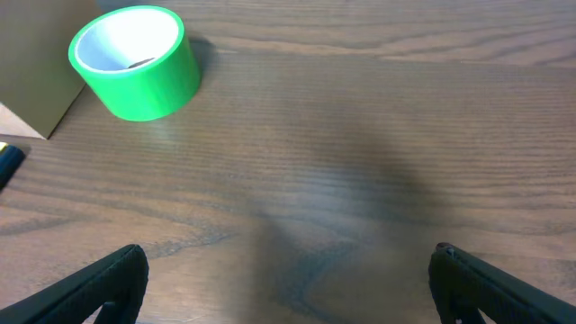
[INFO] TCP delta to the green tape roll (millimeters; count right and down and forward as positive): (-145, -46, 211)
